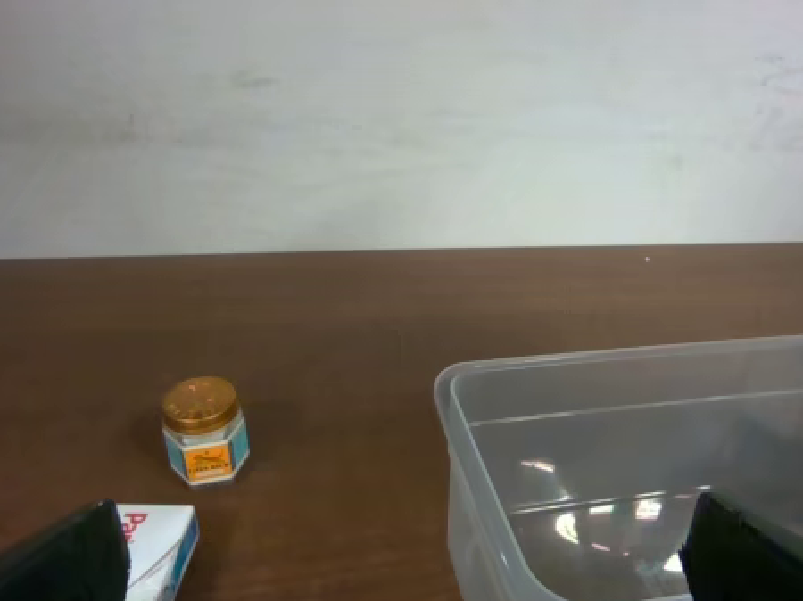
Operator: Which horizontal direction does the small jar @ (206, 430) take toward the container @ (595, 436) in this image, right or left?
Robot: Right
Operator: Is the small jar too wide relative to a 6.1 cm gripper opening? Write 1 for yes and 0 for no.
Robot: 0
